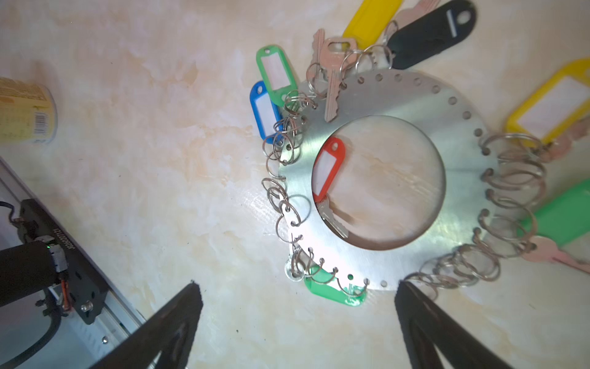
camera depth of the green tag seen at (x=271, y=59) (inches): 6
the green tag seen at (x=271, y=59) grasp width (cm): 2
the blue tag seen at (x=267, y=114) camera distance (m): 0.16
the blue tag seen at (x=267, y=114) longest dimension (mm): 42
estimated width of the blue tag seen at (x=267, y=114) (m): 0.02
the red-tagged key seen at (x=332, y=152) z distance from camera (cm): 15
